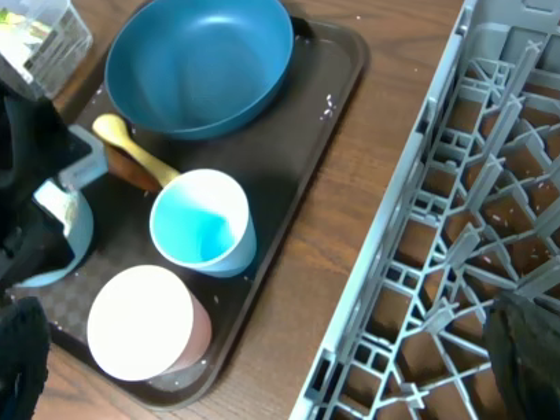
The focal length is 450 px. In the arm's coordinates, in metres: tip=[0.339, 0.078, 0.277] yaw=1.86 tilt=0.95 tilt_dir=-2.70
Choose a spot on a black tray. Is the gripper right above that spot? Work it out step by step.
Black tray: at (269, 154)
Spot straight below the gripper: (330, 387)
Gap right in the image ≈ -0.049 m
Gap up in the image ≈ 0.213 m
Image right, in the arm's axes = (cos(yaw), sin(yaw)) = (cos(1.86), sin(1.86)) = (-0.285, 0.958)
Image up, in the arm's axes = (-sin(yaw), cos(yaw)) = (-0.958, -0.285)
Move = gap right × image right + gap up × image up = -0.049 × (-0.285, 0.958) + 0.213 × (-0.958, -0.285) = (-0.190, -0.108) m
Target = tip + move = (0.339, 0.078) + (-0.190, -0.108) = (0.149, -0.030) m
Distance to move = √((-0.190)² + (-0.108)²) = 0.219 m
Lined up (within 0.02 m)? 0.219 ≥ 0.02, so no
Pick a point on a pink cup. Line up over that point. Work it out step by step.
Pink cup: at (147, 316)
Spot straight below the gripper: (330, 387)
Gap right in the image ≈ -0.122 m
Gap up in the image ≈ 0.045 m
Image right, in the arm's axes = (cos(yaw), sin(yaw)) = (cos(1.86), sin(1.86)) = (-0.285, 0.958)
Image up, in the arm's axes = (-sin(yaw), cos(yaw)) = (-0.958, -0.285)
Move = gap right × image right + gap up × image up = -0.122 × (-0.285, 0.958) + 0.045 × (-0.958, -0.285) = (-0.008, -0.130) m
Target = tip + move = (0.339, 0.078) + (-0.008, -0.130) = (0.331, -0.052) m
Distance to move = √((-0.008)² + (-0.130)²) = 0.130 m
Lined up before moving (within 0.02 m)? 0.130 ≥ 0.02, so no
